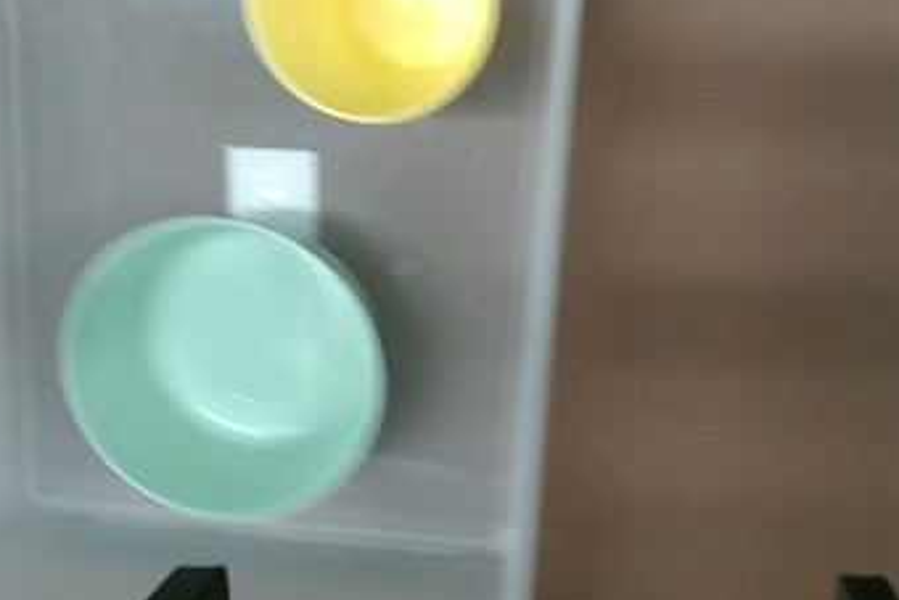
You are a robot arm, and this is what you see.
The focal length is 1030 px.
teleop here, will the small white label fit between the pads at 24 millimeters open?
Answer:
No
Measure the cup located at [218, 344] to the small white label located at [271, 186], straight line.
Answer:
72 millimeters
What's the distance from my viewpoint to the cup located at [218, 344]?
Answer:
431 millimeters
